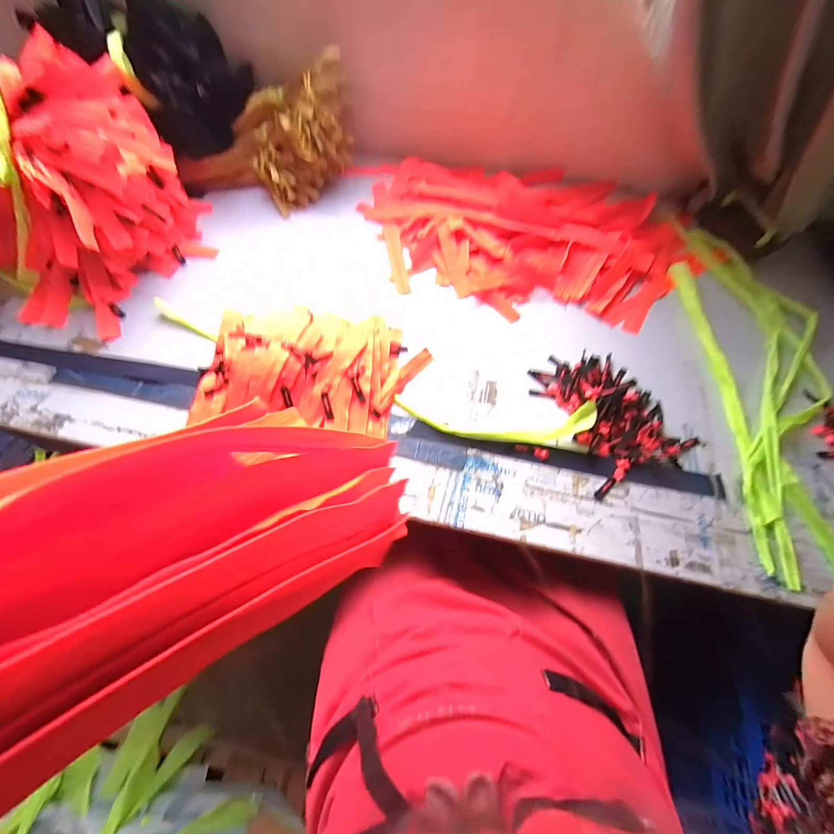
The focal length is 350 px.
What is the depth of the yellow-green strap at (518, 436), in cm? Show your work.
Edge pixels: (404, 412), (597, 414)
Physical size ≈ 32.2 cm
Apparent size = sqrt((597 - 404)^2 + (414 - 412)^2) = 193 px
Distance = focal length * physical size / apparent size = 350 * 32.2 / 193 = 58.4 cm
